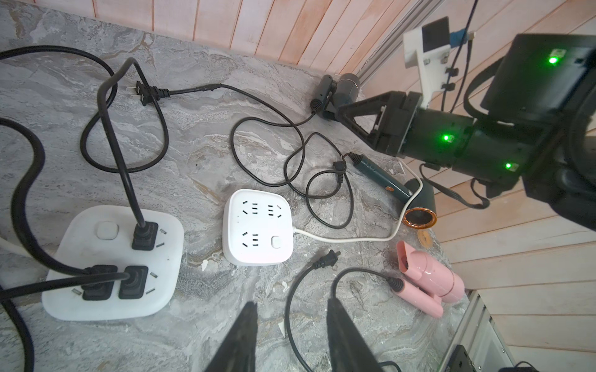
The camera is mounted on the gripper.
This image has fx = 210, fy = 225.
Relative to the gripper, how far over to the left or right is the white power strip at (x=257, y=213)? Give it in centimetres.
4.8 to the left

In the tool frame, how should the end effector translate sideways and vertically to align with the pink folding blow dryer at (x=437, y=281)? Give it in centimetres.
29.0 to the right, 25.1 down

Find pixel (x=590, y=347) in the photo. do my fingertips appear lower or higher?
higher

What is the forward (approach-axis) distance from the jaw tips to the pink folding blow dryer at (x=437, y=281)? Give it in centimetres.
23.2

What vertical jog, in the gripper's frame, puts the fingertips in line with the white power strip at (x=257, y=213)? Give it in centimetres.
7.1 down

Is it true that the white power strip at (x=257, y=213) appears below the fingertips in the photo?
no

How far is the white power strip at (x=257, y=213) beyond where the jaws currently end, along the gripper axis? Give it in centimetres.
18.3

